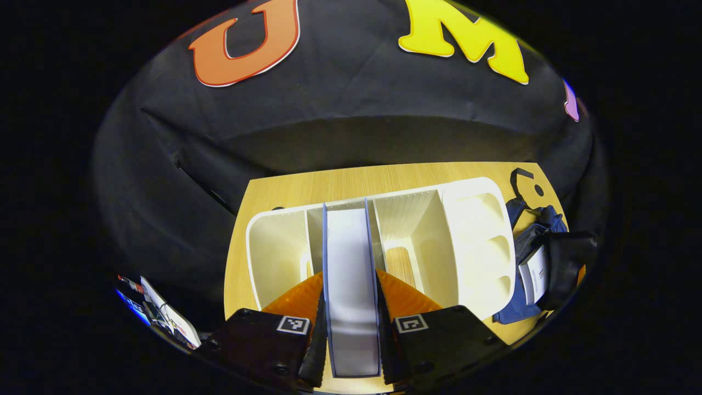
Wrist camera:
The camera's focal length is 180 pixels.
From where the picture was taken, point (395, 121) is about 31.8 centimeters away.
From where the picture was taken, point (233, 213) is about 62.3 centimeters away.
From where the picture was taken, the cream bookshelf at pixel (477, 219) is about 18.1 centimeters away.
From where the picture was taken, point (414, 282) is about 28.6 centimeters away.
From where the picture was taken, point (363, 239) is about 13.4 centimeters away.
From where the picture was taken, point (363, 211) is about 15.1 centimeters away.
